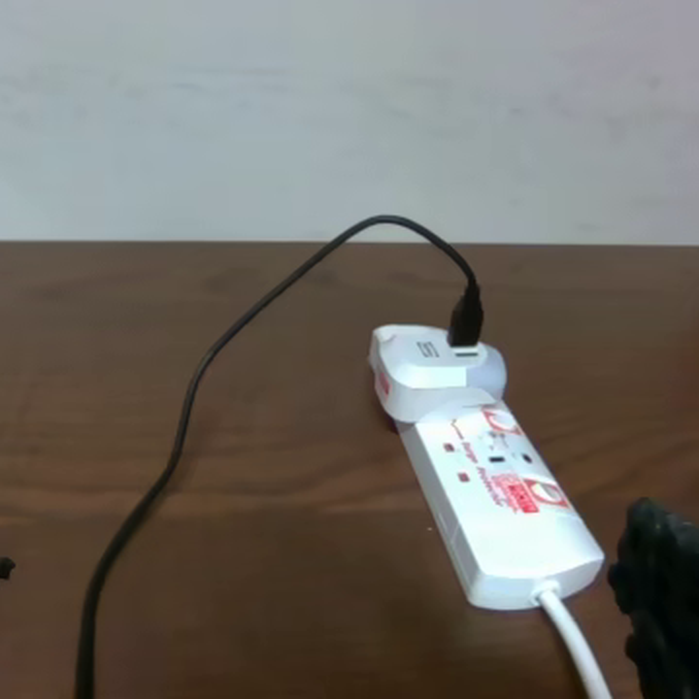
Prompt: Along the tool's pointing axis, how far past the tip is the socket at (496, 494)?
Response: 17.7 centimetres

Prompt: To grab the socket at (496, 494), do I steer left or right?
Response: Right

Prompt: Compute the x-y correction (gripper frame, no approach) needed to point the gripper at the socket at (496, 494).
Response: 10.1 centimetres right, then 12.0 centimetres down

